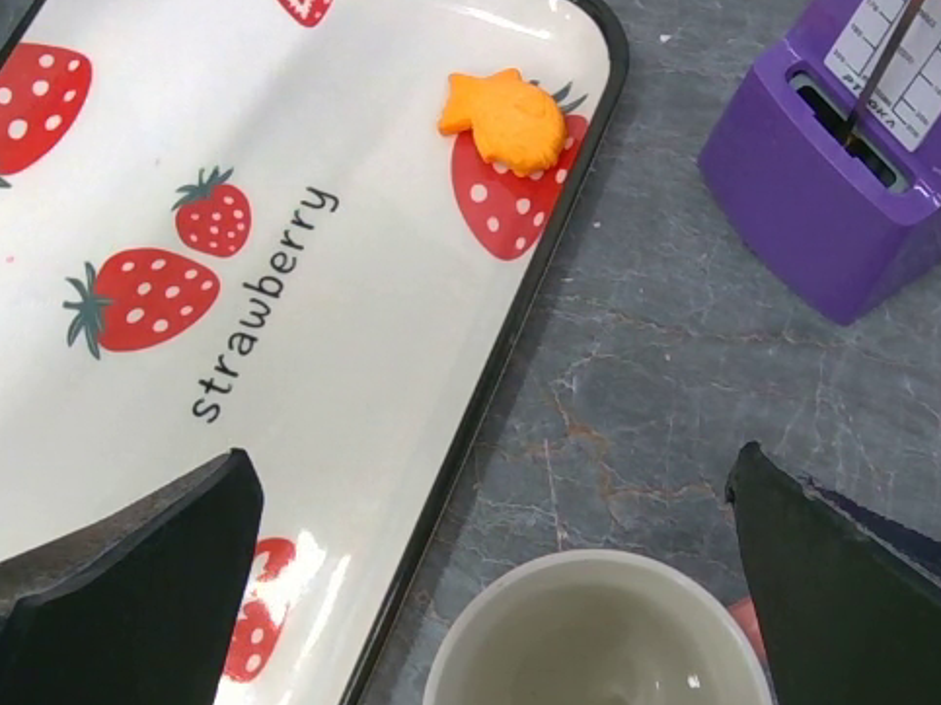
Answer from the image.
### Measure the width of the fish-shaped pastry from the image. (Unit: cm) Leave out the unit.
3.6

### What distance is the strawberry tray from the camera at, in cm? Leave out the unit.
34.8

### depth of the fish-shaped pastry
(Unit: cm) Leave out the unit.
34.1

